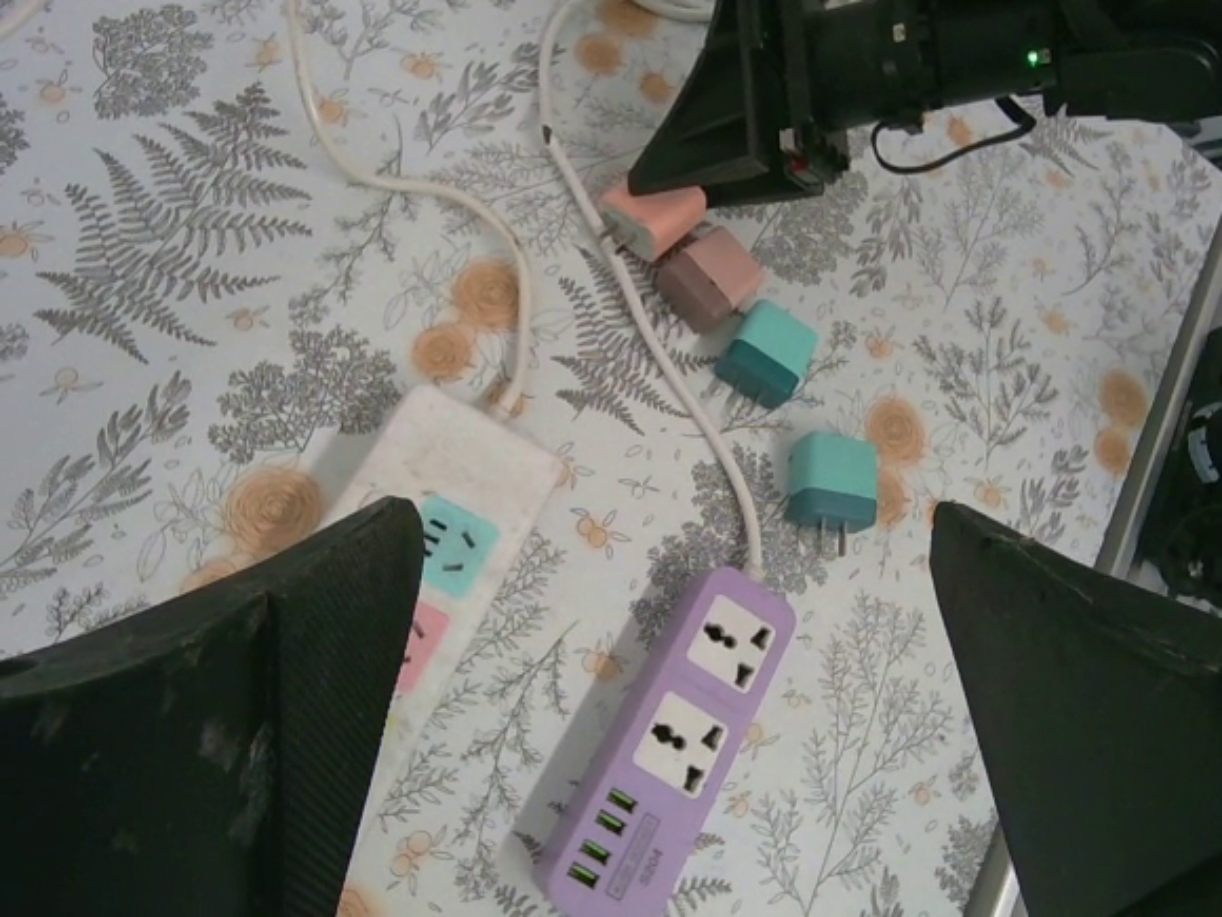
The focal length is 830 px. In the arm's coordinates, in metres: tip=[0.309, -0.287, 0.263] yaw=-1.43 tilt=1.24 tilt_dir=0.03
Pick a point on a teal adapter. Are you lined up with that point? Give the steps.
Teal adapter: pixel (765, 363)
Where the gripper would land if lowered vertically: (519, 637)
Offset right in the image ~ 0.116 m
Offset up in the image ~ 0.140 m
Image right, in the arm's axes = (cos(yaw), sin(yaw)) = (cos(-1.43), sin(-1.43)) = (0.140, -0.990)
Image up, in the arm's axes = (-sin(yaw), cos(yaw)) = (0.990, 0.140)
Move = offset right * image right + offset up * image up = 0.116 * (0.140, -0.990) + 0.140 * (0.990, 0.140) = (0.155, -0.095) m
Goal = tip + move = (0.309, -0.287) + (0.155, -0.095) = (0.464, -0.382) m
Length of the move = sqrt(0.155**2 + (-0.095)**2) = 0.182 m
Lined up (within 0.02 m)? 0.182 >= 0.02, so no
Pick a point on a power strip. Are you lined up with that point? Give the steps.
Power strip: pixel (620, 844)
Where the gripper would land if lowered vertically: (519, 637)
Offset right in the image ~ 0.043 m
Offset up in the image ~ -0.084 m
Image right, in the arm's axes = (cos(yaw), sin(yaw)) = (cos(-1.43), sin(-1.43)) = (0.140, -0.990)
Image up, in the arm's axes = (-sin(yaw), cos(yaw)) = (0.990, 0.140)
Move = offset right * image right + offset up * image up = 0.043 * (0.140, -0.990) + (-0.084) * (0.990, 0.140) = (-0.077, -0.054) m
Goal = tip + move = (0.309, -0.287) + (-0.077, -0.054) = (0.232, -0.341) m
Length of the move = sqrt((-0.077)**2 + (-0.054)**2) = 0.094 m
Lined up (within 0.02 m)? 0.094 >= 0.02, so no
